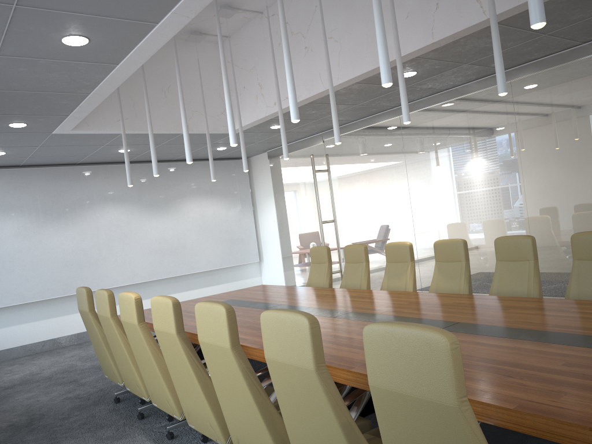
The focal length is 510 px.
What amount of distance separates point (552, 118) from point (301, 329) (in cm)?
556

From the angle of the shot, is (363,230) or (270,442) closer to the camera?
(270,442)

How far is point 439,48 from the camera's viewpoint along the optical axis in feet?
18.4

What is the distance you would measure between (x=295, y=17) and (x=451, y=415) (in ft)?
20.8

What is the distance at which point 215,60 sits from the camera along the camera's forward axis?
862cm

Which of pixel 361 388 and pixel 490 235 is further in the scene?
pixel 490 235

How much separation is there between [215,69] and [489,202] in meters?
4.88

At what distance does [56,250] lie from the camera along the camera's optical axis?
9716 mm

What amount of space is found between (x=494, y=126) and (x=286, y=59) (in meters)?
4.26

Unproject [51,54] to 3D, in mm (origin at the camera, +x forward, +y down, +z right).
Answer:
(4344, -1418, -2069)

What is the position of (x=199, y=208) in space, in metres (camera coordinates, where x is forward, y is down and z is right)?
(11.52, -0.29, -2.18)

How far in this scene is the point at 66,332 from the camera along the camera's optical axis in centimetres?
990

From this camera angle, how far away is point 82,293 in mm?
5681

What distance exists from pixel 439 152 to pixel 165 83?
4.43 meters

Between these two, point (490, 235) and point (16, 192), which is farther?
point (16, 192)

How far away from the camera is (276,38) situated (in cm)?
746

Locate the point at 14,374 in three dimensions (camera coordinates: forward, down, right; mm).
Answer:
(8054, 2402, -4428)

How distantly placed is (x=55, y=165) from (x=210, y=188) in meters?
3.23

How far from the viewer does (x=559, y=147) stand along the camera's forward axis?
21.4 ft

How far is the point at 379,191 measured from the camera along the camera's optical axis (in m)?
9.11

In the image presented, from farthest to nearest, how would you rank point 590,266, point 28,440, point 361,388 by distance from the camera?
1. point 28,440
2. point 590,266
3. point 361,388

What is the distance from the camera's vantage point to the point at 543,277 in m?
6.88

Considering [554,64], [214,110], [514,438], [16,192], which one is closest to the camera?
[514,438]
